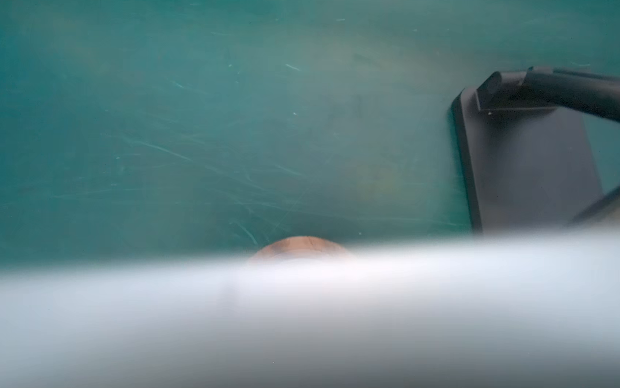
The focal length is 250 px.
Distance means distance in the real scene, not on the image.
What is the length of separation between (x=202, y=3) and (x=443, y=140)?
0.201 meters

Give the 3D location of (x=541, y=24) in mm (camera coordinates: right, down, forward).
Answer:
(163, -112, 177)

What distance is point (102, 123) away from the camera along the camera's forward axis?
0.551ft

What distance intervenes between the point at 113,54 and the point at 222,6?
87 mm

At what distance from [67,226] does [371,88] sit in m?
0.213

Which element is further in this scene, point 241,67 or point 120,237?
point 241,67

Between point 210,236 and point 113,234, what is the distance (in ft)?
0.201

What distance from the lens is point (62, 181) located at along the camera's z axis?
159 millimetres

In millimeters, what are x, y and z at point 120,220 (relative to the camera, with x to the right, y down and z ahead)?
(-119, 15, 152)

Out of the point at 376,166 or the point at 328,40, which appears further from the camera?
the point at 328,40

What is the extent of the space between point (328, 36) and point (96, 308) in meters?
0.222

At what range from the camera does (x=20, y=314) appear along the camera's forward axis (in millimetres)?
141

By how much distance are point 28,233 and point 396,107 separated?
24.8 centimetres

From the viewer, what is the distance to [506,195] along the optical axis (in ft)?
0.481

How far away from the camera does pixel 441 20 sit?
0.178m

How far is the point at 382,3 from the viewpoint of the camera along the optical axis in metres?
0.184

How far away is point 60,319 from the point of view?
0.459ft

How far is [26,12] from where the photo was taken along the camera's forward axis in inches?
7.56

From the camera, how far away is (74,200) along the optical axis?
0.156 m

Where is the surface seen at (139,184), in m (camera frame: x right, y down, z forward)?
(-0.110, -0.005, 0.157)

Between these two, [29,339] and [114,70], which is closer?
[29,339]
